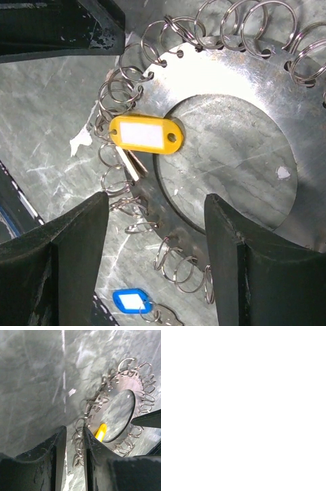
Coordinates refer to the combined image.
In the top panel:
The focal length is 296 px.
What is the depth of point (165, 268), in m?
0.22
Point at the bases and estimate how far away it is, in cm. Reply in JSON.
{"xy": [319, 163], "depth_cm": 13.3}
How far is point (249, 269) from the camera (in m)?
0.07
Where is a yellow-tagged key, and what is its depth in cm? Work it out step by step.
Pixel: (146, 134)
Edges: (144, 152), (148, 116)
Apparent span = sqrt((148 - 144)**2 + (152 - 116)**2) = 36 px
True span ~ 2.2 cm
Depth = focal length * true span / apparent span = 296 * 2.2 / 36 = 18.1 cm
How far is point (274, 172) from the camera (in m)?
0.15
